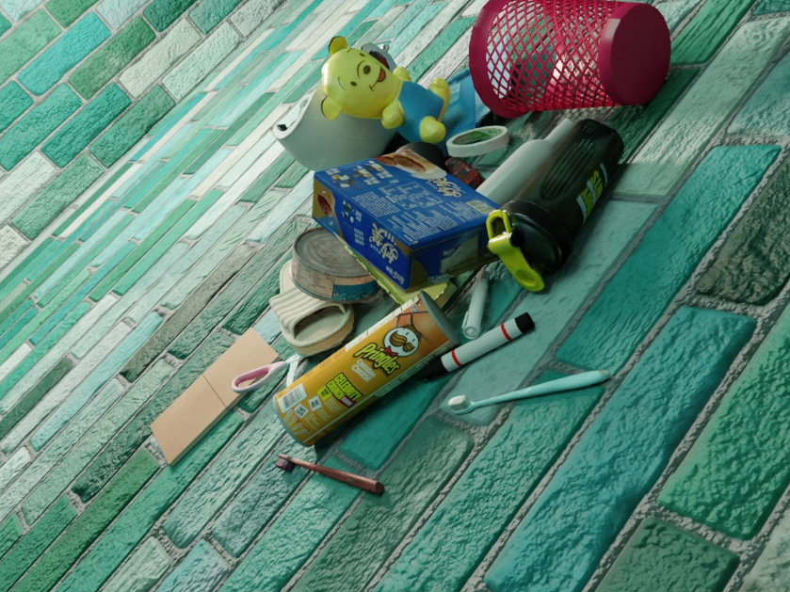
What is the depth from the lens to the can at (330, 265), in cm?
118.5
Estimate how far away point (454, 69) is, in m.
1.398
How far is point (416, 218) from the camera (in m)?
1.026
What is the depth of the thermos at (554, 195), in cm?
100.5
